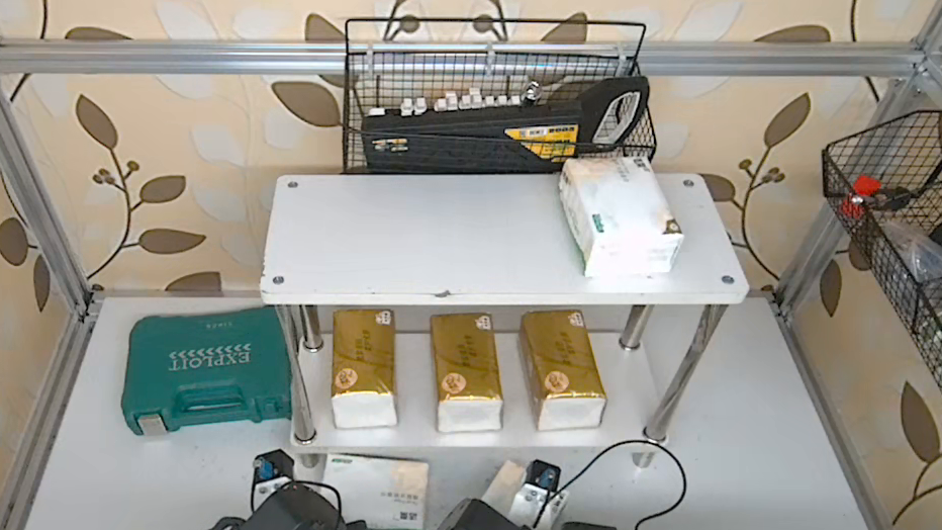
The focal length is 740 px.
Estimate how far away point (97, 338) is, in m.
1.194
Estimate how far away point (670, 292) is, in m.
0.755
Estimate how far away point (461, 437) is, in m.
0.982
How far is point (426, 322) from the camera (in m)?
1.032
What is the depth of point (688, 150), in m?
1.053
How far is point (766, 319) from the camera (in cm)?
120.9
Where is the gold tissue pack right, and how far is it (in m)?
(567, 387), 0.933 m
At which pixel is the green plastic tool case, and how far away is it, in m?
(211, 366), 1.070 m
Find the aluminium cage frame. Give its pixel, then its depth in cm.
(6, 71), 96.6 cm
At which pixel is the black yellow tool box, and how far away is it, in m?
(527, 127), 0.827 m
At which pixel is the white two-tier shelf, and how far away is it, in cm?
(420, 248), 79.6 cm
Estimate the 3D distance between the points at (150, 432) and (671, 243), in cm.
72.4
